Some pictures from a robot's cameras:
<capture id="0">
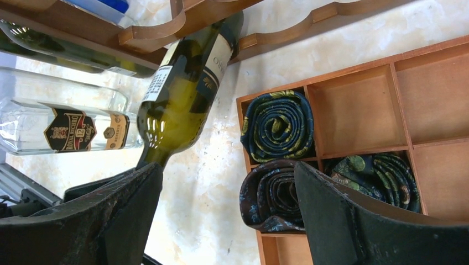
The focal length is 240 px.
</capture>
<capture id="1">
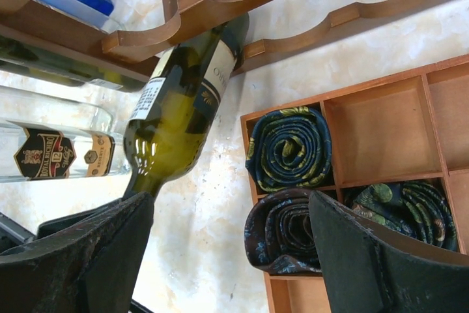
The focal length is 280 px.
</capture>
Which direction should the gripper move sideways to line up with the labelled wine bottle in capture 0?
Left

